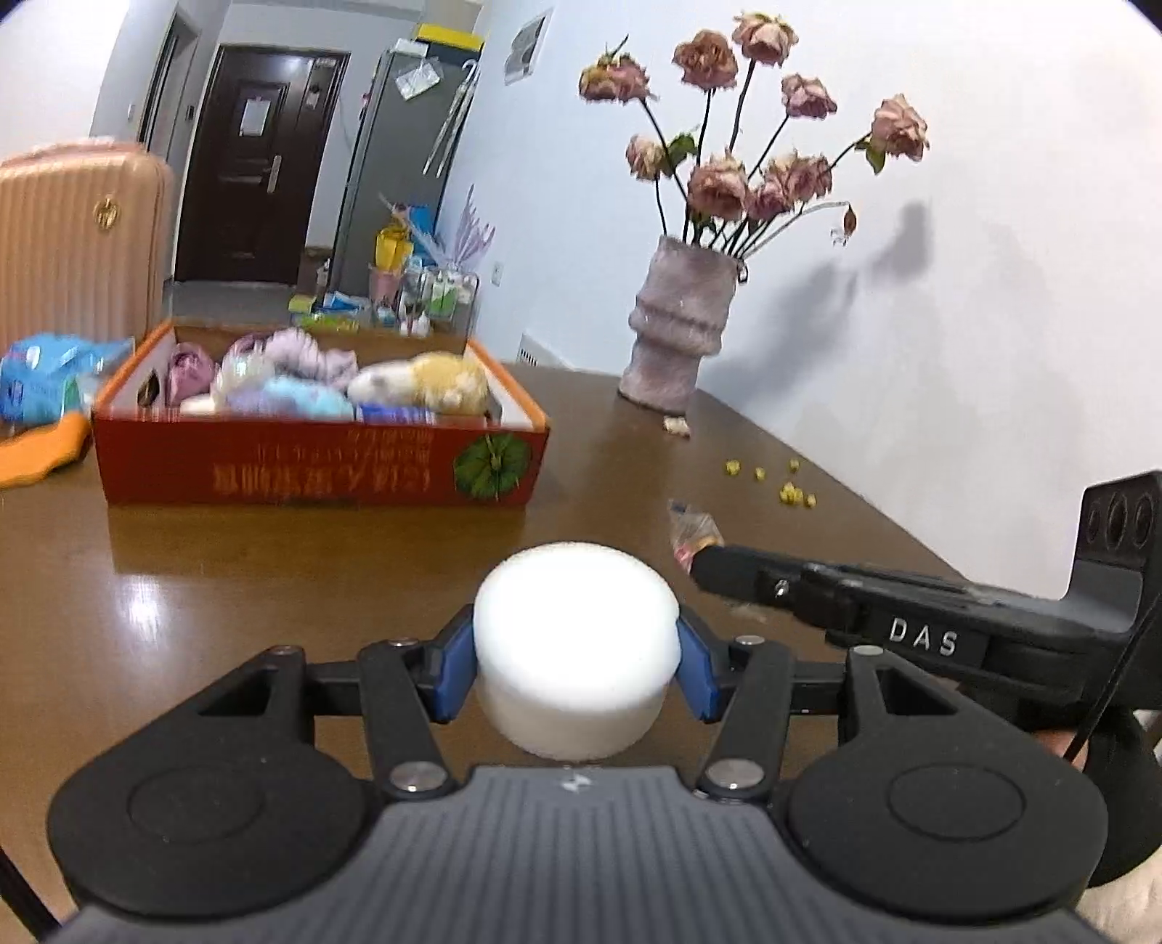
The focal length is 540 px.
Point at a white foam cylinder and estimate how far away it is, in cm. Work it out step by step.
Location: (574, 643)
Edges: (477, 657), (680, 646)
Span in the image = √((680 − 477)² + (657 − 646)²) = 203 px
Physical span ≈ 5.0 cm
Depth = focal length × physical span / span in the image = 540 × 5.0 / 203 = 13.3 cm
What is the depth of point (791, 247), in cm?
78.6
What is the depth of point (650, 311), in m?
0.714
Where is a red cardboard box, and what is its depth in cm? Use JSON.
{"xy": [320, 472], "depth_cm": 32.7}
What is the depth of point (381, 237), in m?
2.451
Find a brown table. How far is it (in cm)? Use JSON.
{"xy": [218, 618], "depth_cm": 23.4}
